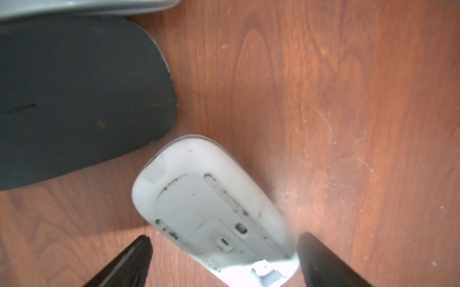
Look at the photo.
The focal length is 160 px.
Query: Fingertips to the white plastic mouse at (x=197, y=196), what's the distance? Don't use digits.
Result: Four centimetres.
